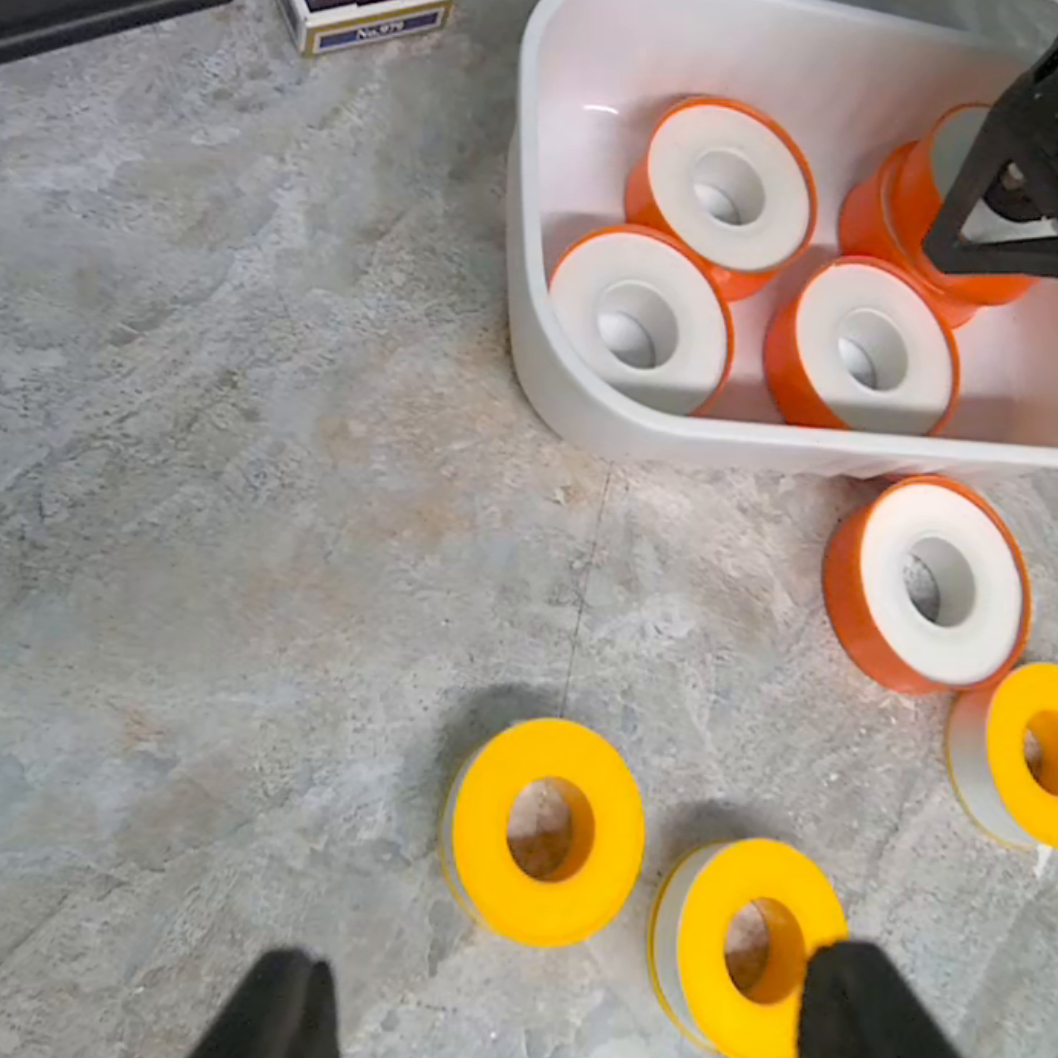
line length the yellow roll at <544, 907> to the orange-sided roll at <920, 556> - 182 millimeters
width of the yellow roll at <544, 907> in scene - 59 millimeters
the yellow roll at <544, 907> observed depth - 300 millimeters
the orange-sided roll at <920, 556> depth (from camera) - 384 millimeters
